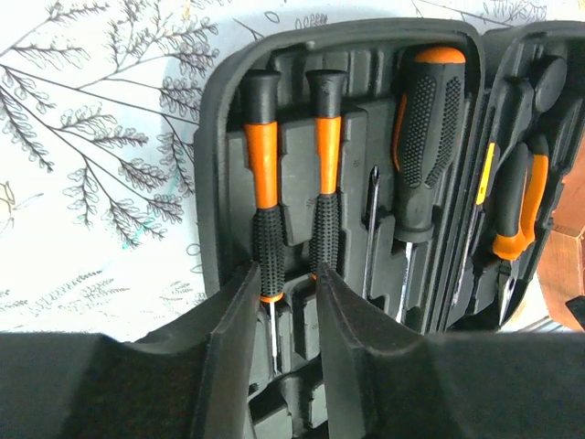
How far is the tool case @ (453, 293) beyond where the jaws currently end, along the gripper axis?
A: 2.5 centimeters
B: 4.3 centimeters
B
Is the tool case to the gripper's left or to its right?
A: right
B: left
A
